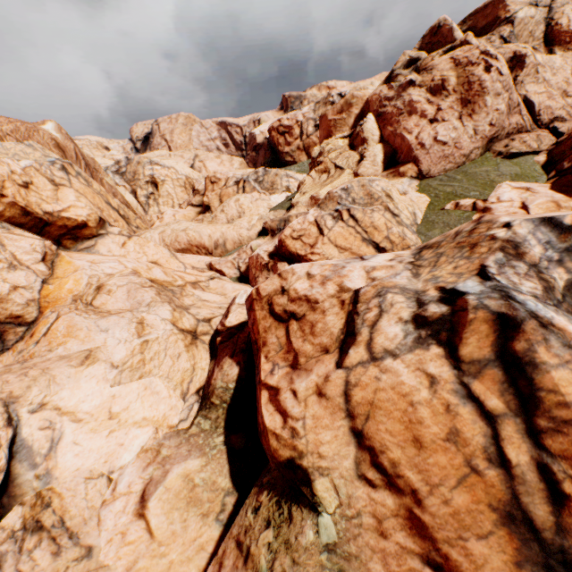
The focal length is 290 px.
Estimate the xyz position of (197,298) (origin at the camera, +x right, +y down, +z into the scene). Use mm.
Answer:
(-3836, 559, 12336)

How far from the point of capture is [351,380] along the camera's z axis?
18.1ft

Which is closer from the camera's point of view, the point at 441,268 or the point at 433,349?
the point at 433,349

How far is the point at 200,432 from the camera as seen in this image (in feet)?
26.9

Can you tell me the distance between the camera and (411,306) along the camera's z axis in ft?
18.5

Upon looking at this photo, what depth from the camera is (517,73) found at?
1513 centimetres

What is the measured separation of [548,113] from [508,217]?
1410cm

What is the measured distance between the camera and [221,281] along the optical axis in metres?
14.3

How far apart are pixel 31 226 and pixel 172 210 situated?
95.1 ft

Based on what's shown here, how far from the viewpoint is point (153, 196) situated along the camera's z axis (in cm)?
4784

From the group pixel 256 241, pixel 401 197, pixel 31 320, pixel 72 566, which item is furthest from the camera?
pixel 256 241

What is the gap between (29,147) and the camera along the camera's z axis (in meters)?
14.8

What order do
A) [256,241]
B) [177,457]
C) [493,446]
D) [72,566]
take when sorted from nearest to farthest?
1. [493,446]
2. [72,566]
3. [177,457]
4. [256,241]

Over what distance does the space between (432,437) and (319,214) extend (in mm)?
9822

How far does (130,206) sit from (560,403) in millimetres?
31961

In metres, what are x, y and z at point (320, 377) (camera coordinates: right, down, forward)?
(0.71, 1.89, 5.91)

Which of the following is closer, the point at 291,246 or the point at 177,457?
the point at 177,457

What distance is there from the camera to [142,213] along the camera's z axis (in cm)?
3125

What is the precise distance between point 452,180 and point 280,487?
15.0m

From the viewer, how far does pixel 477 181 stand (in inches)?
532

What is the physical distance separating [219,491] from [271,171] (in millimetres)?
35845

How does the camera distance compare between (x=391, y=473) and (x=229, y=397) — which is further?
(x=229, y=397)

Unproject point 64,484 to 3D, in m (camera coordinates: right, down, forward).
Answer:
(-5.34, 4.80, 6.91)
